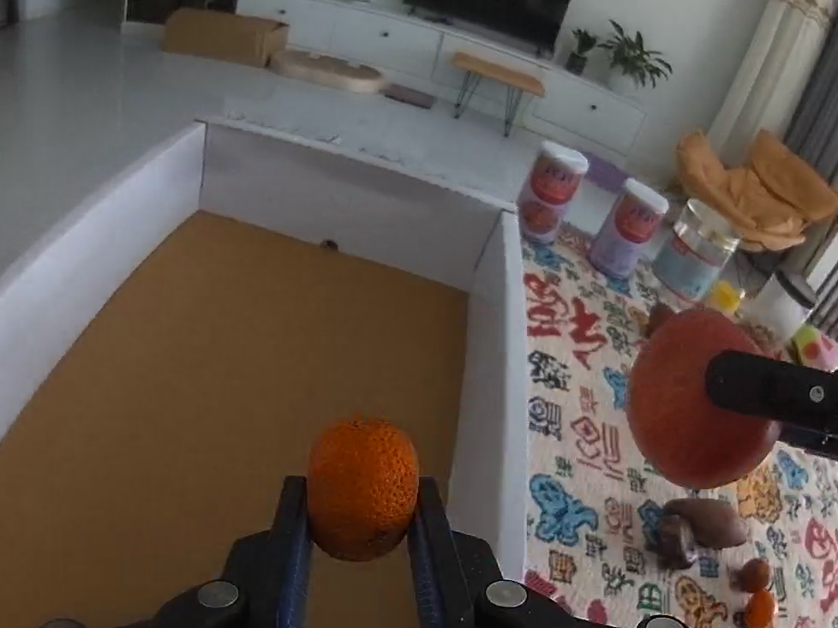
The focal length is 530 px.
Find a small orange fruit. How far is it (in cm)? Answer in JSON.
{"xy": [364, 464], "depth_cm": 10.9}
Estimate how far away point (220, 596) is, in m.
0.074
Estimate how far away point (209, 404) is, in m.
0.357
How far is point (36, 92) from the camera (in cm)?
196.7
